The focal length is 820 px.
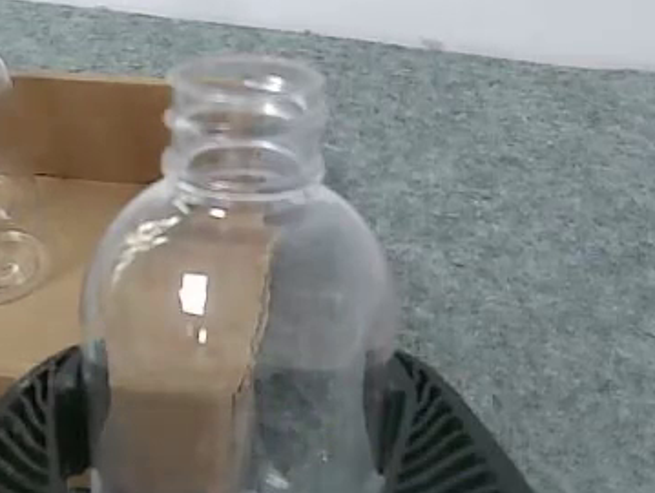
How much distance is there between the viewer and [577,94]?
0.528m

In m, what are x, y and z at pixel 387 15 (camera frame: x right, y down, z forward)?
(0.041, -0.157, 0.559)

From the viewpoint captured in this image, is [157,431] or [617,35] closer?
[157,431]

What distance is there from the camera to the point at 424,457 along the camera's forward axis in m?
0.107

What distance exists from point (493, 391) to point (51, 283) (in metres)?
0.198

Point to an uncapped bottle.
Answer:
(236, 241)

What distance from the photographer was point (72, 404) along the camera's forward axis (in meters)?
0.116

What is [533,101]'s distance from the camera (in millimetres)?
522

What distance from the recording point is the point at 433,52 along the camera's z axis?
564 mm

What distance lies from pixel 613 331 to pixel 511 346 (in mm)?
50

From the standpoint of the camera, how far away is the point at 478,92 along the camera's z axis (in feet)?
1.725

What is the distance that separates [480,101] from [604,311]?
0.176 metres

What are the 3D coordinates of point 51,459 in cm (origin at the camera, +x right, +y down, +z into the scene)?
(-3.5, 2.7, 10.3)

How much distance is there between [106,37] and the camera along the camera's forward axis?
55.8 centimetres

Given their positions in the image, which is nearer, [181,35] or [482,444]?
[482,444]

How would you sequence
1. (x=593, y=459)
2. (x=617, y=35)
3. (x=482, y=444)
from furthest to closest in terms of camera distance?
1. (x=617, y=35)
2. (x=593, y=459)
3. (x=482, y=444)

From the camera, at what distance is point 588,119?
51.0 cm

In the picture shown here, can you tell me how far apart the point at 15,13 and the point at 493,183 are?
1.190 feet
